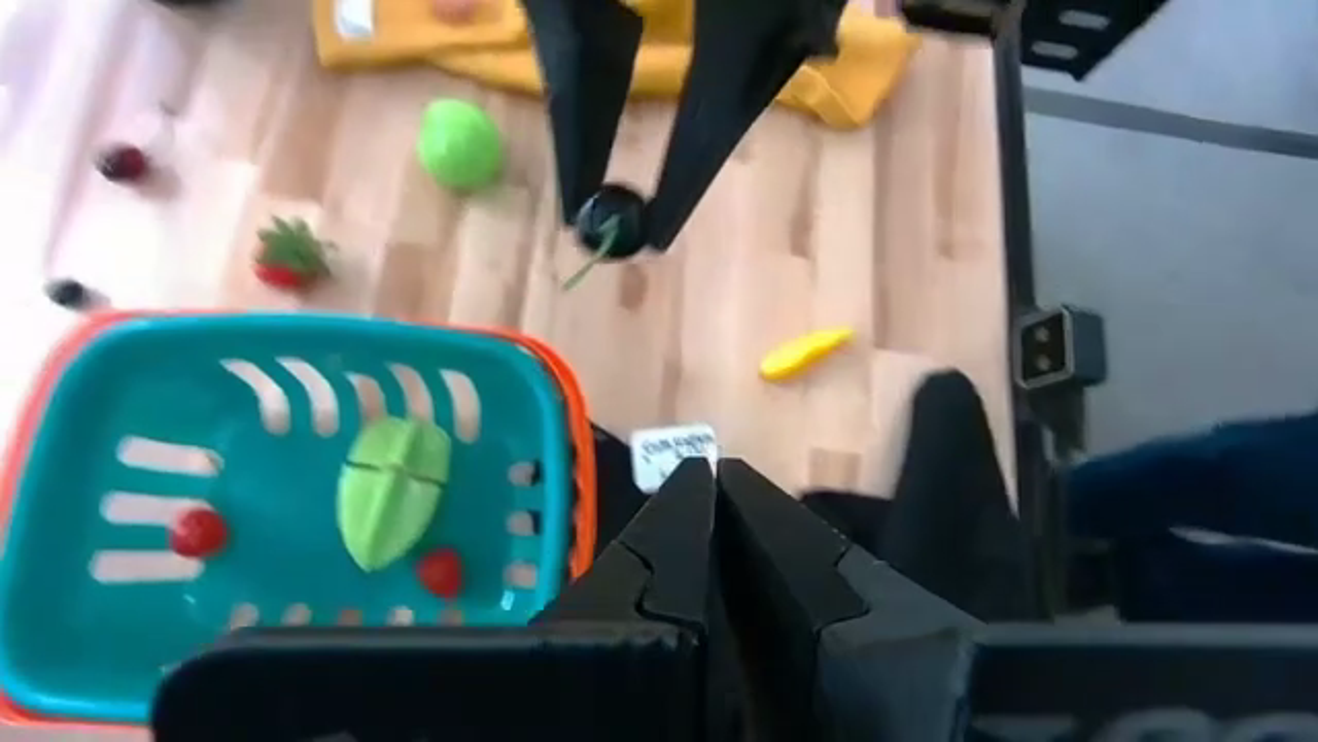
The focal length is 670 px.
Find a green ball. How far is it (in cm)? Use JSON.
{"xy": [464, 145], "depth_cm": 39.2}
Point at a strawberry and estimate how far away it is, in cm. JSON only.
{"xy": [291, 254], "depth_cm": 37.2}
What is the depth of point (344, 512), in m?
0.33
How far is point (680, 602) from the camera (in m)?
0.06
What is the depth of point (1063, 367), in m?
0.39
